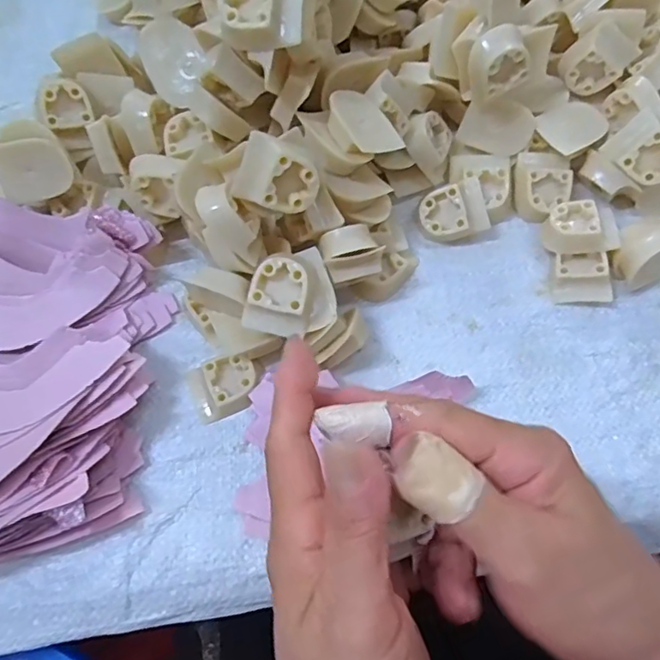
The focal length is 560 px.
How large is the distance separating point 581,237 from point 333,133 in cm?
17.0

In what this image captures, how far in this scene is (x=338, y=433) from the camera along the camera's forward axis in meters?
0.199

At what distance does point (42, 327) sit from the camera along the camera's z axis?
13.42 inches

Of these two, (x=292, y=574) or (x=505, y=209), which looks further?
(x=505, y=209)

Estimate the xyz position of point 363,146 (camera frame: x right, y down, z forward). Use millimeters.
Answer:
(20, -107, 325)

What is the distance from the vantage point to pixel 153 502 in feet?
1.038

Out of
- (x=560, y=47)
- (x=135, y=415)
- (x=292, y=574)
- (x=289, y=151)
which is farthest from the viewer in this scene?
(x=560, y=47)

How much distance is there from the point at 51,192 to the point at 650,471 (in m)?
0.399

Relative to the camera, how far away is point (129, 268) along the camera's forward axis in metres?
0.352

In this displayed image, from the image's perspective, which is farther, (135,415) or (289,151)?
(135,415)

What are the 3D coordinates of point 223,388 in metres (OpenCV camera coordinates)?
(-0.064, 0.035, 0.333)

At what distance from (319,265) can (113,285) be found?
0.133m

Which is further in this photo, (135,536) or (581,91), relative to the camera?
(581,91)

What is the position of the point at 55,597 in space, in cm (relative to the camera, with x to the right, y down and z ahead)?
(-14.7, 14.3, 29.8)

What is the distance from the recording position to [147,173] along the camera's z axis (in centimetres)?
33.1

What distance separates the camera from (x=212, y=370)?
33.6cm

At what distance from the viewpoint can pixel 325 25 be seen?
31.3cm

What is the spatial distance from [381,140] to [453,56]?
3.25 inches

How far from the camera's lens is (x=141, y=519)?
0.313 meters

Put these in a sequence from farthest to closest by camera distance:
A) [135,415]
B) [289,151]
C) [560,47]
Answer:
[560,47], [135,415], [289,151]

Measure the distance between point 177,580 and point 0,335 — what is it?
18.1cm

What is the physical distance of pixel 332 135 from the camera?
325mm

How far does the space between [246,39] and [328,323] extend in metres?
0.155
